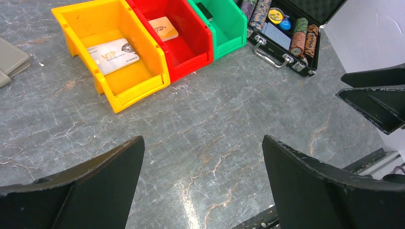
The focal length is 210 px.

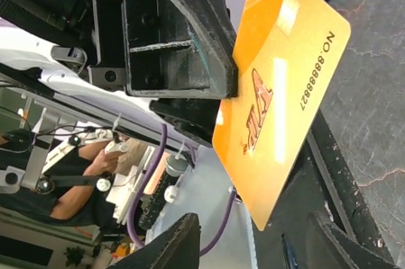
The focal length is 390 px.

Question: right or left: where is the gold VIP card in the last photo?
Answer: right

